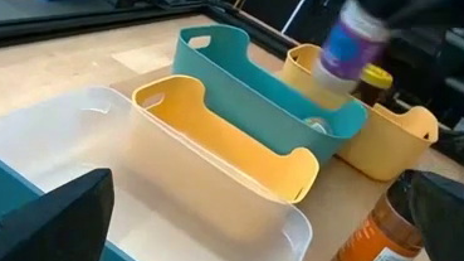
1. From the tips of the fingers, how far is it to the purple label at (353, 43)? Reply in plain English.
Distance from the fingertips to the purple label at (353, 43): 0.284 m.
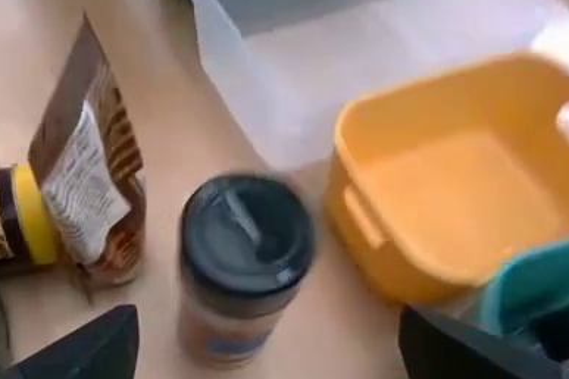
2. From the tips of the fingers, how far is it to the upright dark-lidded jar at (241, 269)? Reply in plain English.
Distance from the fingertips to the upright dark-lidded jar at (241, 269): 0.035 m.
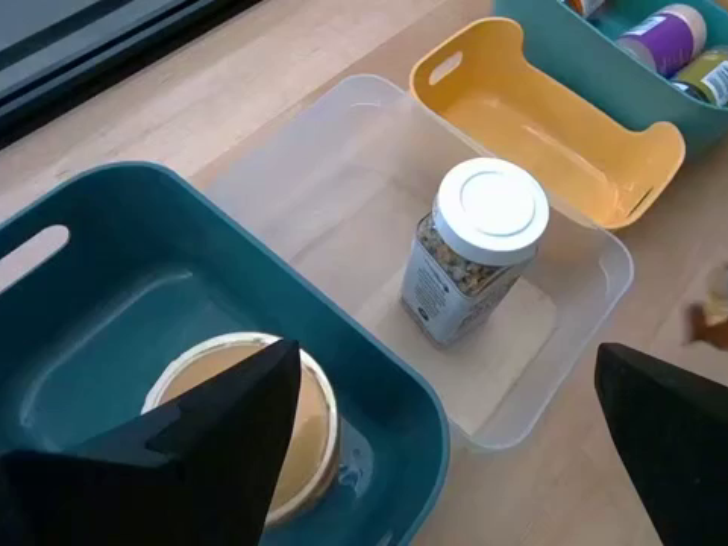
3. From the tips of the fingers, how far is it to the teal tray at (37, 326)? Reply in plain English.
Distance from the fingertips to the teal tray at (37, 326): 0.229 m.
